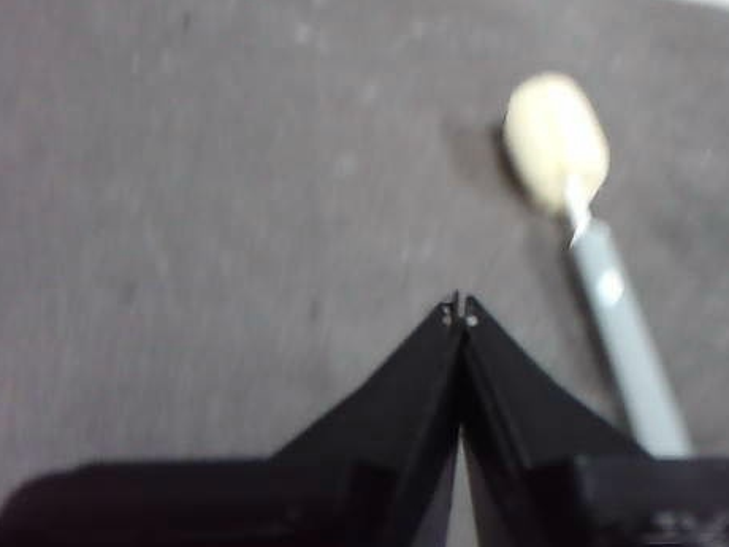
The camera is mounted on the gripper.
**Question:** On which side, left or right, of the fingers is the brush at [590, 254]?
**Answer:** Right

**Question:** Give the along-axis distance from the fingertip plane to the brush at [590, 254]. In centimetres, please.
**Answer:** Approx. 21.3cm

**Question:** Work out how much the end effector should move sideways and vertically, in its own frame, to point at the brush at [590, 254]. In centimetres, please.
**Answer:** Right: 6.7cm, then down: 9.4cm

